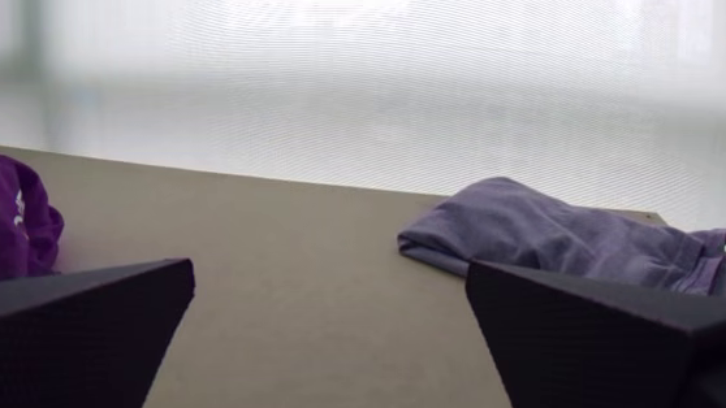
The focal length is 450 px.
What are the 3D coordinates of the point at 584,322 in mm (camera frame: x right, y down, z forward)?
(36, 20, 64)

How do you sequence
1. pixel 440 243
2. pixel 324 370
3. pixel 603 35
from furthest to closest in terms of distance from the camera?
1. pixel 603 35
2. pixel 440 243
3. pixel 324 370

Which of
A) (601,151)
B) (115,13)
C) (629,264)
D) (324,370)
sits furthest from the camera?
(115,13)

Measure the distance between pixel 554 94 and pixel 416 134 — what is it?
0.199 meters

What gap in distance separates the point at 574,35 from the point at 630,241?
312 mm

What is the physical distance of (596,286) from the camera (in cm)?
7.0

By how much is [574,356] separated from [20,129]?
3.377 ft

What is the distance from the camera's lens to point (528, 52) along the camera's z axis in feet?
1.760

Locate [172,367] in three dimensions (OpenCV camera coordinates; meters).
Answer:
(-0.122, 0.110, 0.261)

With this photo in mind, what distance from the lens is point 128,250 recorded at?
400mm

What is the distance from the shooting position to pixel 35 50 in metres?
0.665

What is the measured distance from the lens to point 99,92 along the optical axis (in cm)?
66.8

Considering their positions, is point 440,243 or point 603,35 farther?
point 603,35

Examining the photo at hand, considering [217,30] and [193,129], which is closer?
[217,30]

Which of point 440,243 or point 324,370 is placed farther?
point 440,243

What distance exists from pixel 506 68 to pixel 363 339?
0.411 metres

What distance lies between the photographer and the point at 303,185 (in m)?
0.594

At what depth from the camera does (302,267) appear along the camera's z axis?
1.299 ft

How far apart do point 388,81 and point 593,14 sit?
30.1 centimetres

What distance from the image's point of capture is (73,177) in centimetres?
57.6

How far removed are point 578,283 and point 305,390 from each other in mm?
223

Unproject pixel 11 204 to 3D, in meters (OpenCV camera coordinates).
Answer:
(-0.292, 0.009, 0.289)

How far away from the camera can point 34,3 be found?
631mm
